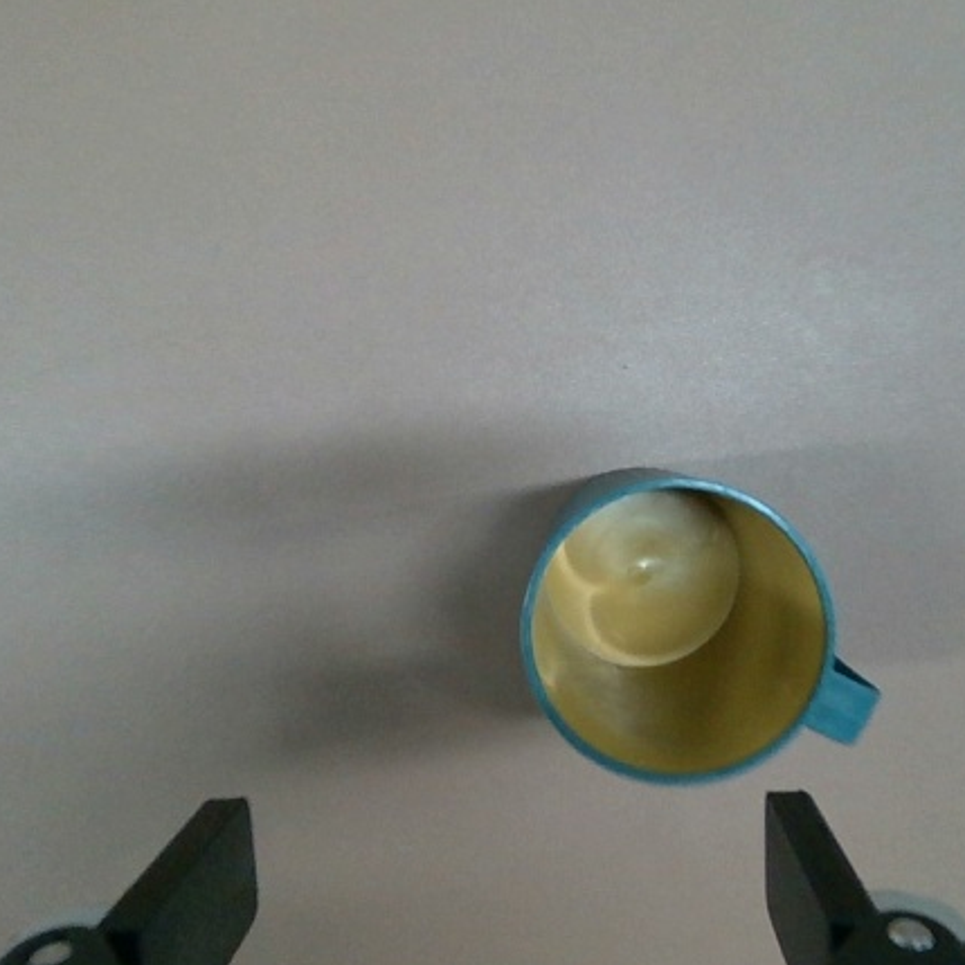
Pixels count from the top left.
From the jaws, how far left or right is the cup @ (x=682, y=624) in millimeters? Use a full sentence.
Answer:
Compared with the fingertips, the cup @ (x=682, y=624) sits off to the side by 54 millimetres to the right.
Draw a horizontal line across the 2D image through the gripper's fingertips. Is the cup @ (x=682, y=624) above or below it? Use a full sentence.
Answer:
The cup @ (x=682, y=624) appears above the gripper's fingertips in the 2D image.
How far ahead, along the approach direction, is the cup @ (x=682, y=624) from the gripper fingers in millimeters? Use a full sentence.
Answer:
Ignoring sideways offset, the cup @ (x=682, y=624) is ahead of the fingertips along the gripper's axis by 158 millimetres.
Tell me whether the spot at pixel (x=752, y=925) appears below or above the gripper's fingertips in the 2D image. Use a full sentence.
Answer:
In the 2D image, the spot at pixel (x=752, y=925) is below the gripper's fingertips.
